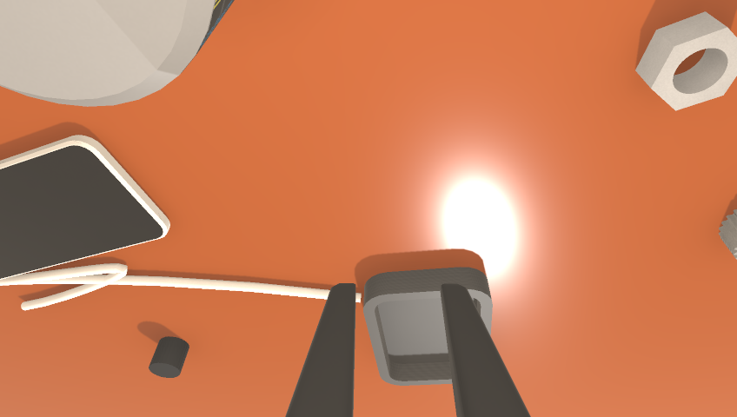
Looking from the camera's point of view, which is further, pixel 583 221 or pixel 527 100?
pixel 583 221

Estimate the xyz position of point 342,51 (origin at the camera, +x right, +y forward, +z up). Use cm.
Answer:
(-1.2, 20.6, 7.0)

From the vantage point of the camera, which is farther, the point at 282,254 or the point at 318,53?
the point at 282,254

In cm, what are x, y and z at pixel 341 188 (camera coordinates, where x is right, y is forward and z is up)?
(-1.6, 26.1, 1.1)

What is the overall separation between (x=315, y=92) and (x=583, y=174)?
0.150 metres

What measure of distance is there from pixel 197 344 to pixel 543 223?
28.7 cm

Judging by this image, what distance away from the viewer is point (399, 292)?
0.972 ft

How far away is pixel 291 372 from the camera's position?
1.339ft

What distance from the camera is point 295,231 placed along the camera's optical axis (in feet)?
0.937

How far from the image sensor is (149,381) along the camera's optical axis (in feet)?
1.404

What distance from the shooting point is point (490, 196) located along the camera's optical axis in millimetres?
262

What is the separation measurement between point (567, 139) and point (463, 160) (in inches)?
2.09

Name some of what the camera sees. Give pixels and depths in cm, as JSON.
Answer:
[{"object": "nut", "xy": [703, 73], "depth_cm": 20.0}, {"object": "tray", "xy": [417, 322], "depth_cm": 34.5}, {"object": "cap", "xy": [169, 357], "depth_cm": 36.1}, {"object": "phone", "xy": [69, 207], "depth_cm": 26.5}]

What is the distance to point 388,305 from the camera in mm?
331

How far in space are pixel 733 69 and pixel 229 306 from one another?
323 millimetres

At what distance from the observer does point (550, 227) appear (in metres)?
0.277

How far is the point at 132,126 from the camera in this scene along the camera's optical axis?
23.6 centimetres

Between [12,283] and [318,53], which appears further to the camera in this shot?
[12,283]
